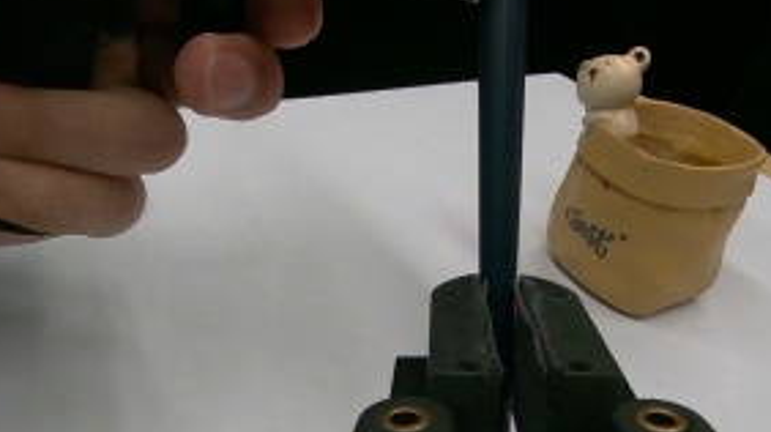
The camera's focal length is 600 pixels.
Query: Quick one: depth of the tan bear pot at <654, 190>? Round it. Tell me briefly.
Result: From the lens, the tan bear pot at <654, 190> is about 24 centimetres away.
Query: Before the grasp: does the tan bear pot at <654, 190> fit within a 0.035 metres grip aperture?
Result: nope
